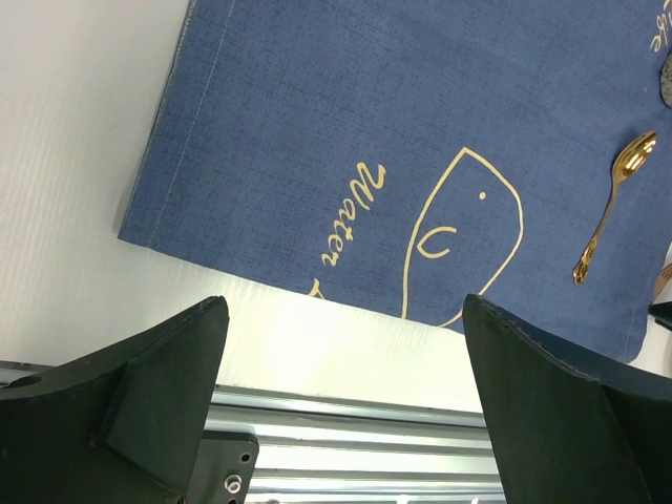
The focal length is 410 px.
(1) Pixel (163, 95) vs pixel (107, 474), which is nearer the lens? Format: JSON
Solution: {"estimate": "pixel (107, 474)"}
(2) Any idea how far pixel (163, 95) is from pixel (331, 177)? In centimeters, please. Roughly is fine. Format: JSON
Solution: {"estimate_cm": 12}
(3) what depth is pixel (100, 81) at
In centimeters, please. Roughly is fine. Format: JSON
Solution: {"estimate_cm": 24}
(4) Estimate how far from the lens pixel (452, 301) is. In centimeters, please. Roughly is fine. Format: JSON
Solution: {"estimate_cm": 37}
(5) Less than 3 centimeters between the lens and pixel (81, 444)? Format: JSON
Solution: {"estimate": false}
